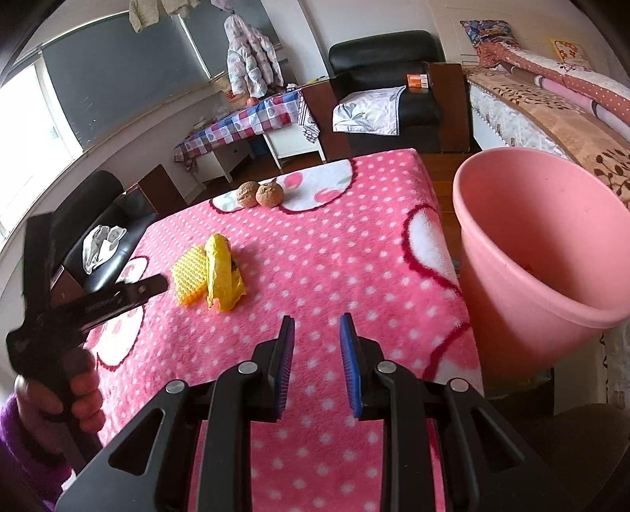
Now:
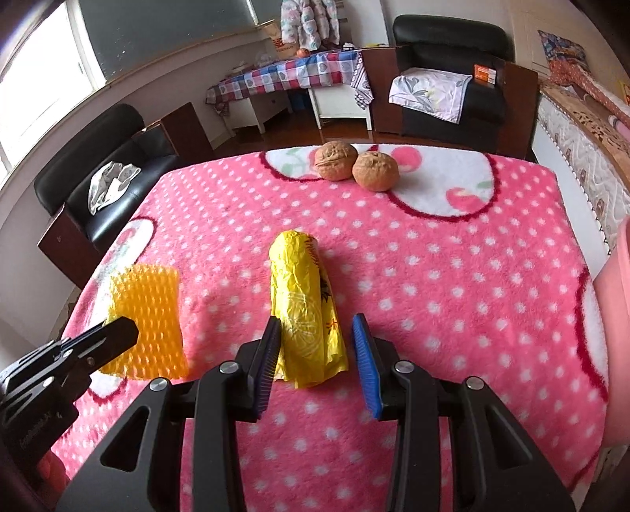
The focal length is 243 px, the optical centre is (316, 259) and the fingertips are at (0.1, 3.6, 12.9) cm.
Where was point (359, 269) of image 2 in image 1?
[256, 250]
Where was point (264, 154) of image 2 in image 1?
[212, 200]
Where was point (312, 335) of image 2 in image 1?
[226, 290]
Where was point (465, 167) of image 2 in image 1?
[332, 173]
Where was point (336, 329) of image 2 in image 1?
[240, 281]
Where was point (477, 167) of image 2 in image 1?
[340, 171]
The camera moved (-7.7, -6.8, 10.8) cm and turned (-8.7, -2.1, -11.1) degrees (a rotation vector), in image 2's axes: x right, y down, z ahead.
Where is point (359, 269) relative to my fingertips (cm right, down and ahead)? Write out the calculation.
Match in image 1: (256, 250)
Lens distortion: small
With the camera's turn undone = (256, 250) rotated by (8.7, 2.1, 11.1) degrees = (271, 202)
Parallax in x = 271 - 359 = -88 px
Pixels from centre = 271 - 316 = -45 px
Depth = (focal length * move right - pixels from centre * move ahead) / parallax = (243 * (-7.7) - (-45) * 10.8) / (-88) = (-1871.1 - (-486)) / (-88) = -1385.1 / (-88) = 15.7 cm
Right of the camera = (x - centre x) * depth / focal length = (359 - 316) * 15.7 / 243 = 2.8 cm
Down from the camera = (y - centre y) * depth / focal length = (269 - 259) * 15.7 / 243 = 0.6 cm
Offset = (right, down, depth) - fingertips = (2.8, 0.6, 15.7) - (0.1, 3.6, 12.9) = (2.7, -3.0, 2.8) cm
Between the fingers? no
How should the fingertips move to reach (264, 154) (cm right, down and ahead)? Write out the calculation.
Match in image 1: (212, 200)
Lens distortion: too large to triangulate
Depth by eye ≈ 25.4 cm
Right of the camera ≈ -5.9 cm
Down from the camera ≈ -11.9 cm
Offset = (right, down, depth) - fingertips = (-5.9, -11.9, 25.4) - (0.1, 3.6, 12.9) = (-6.0, -15.5, 12.5) cm
Between the fingers? no
